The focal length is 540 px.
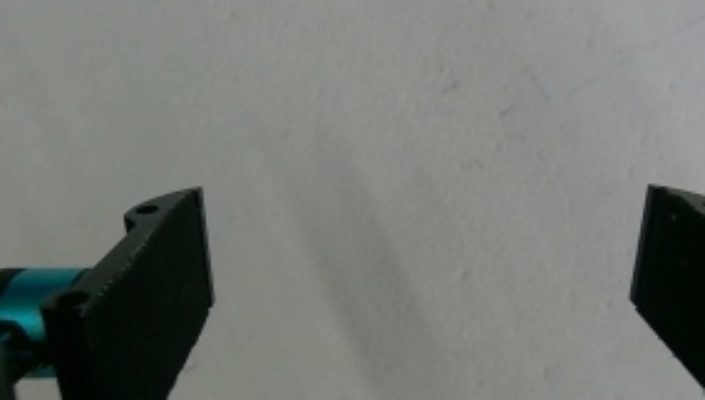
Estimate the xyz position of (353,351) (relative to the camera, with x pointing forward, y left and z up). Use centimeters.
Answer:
(18.7, -0.1, -5.2)

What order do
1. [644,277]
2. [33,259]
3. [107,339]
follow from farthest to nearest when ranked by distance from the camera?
[33,259] > [644,277] > [107,339]

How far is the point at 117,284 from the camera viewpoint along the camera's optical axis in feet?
0.232

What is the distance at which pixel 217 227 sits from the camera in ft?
0.613

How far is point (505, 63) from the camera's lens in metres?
0.189

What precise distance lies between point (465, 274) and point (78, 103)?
146 millimetres

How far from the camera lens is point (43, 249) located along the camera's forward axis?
18.6cm

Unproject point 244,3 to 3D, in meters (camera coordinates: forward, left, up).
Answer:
(0.187, 0.038, 0.069)

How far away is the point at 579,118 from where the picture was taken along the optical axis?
0.189 metres

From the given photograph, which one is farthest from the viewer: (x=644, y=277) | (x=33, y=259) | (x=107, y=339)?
(x=33, y=259)

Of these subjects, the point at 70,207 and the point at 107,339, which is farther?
the point at 70,207

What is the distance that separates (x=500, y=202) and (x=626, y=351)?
6.8 cm

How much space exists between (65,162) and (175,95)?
4.4 centimetres

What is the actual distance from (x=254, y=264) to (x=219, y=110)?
55mm

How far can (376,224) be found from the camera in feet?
0.615

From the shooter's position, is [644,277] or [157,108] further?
[157,108]

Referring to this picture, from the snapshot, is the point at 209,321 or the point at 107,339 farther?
the point at 209,321

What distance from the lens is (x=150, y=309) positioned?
80mm

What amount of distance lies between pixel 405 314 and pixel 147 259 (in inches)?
4.79

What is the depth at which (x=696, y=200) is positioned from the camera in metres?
0.090

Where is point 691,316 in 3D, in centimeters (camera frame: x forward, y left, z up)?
(8.6, -5.5, -1.9)

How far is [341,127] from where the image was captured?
18.8 cm

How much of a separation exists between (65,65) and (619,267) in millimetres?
205
